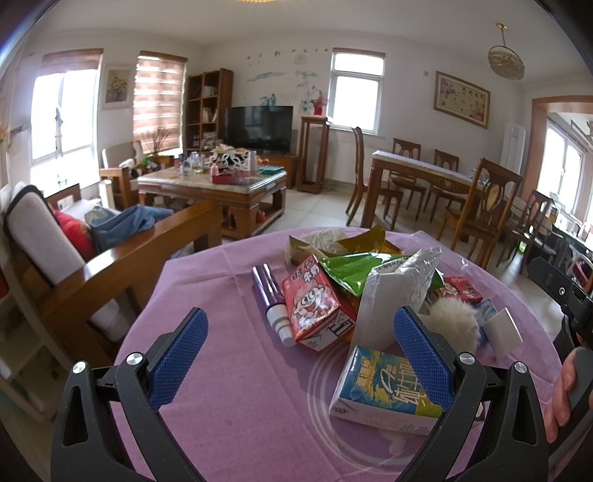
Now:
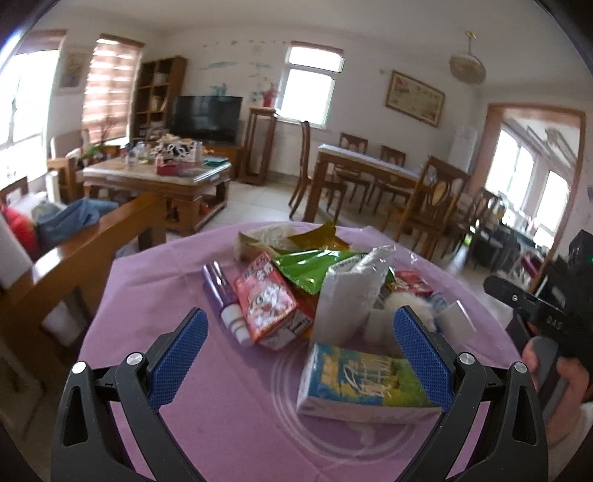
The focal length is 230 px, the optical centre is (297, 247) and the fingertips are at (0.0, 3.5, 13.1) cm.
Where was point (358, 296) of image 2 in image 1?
[401, 298]
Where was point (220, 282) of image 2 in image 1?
[269, 283]
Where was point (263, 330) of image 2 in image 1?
[305, 330]
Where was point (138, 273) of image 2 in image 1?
[189, 273]
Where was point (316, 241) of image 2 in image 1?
[366, 245]
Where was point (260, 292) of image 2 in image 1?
[306, 293]
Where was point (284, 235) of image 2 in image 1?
[335, 240]
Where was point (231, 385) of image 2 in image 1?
[268, 383]
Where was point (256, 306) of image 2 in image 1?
[300, 307]
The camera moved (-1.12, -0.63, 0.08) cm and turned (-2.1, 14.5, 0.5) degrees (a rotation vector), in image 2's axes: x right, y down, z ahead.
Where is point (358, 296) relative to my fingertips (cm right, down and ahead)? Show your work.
Match in image 1: (401, 298)
Lens distortion: too large to triangulate
Depth ≈ 17.0 cm
Right of the camera ≈ 4.7 cm
Down from the camera ≈ 3.8 cm
From the fingertips = (right, down, depth) - fingertips = (4.7, 3.8, 17.0) - (0.0, 3.5, 13.1) = (4.7, 0.3, 3.9) cm
Between the fingers? no
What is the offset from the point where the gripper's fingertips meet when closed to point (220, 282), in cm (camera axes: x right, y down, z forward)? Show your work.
Match in image 1: (269, 283)
Lens distortion: too large to triangulate
Depth ≈ 24.7 cm
Right of the camera ≈ -8.7 cm
Down from the camera ≈ 3.9 cm
From the fingertips = (right, down, depth) - fingertips = (-8.7, 3.9, 24.7) - (0.0, 3.5, 13.1) = (-8.7, 0.4, 11.6) cm
Between the fingers? no
